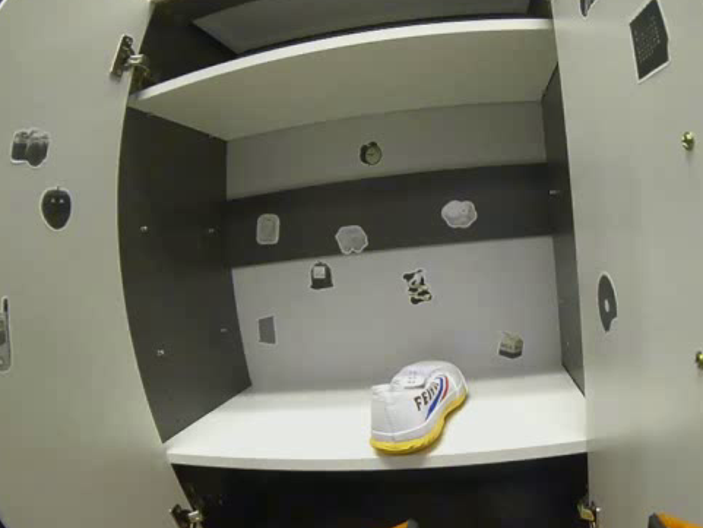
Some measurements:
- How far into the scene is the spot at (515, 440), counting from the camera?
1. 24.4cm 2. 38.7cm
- 2
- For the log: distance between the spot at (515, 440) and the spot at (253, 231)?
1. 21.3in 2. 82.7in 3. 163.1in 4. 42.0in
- 1
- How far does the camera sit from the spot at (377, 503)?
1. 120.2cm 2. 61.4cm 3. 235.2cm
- 2
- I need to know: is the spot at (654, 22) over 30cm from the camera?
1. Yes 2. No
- 2
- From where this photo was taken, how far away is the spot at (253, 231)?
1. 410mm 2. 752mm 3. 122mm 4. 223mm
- 2
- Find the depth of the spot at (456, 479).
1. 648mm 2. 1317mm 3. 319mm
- 1
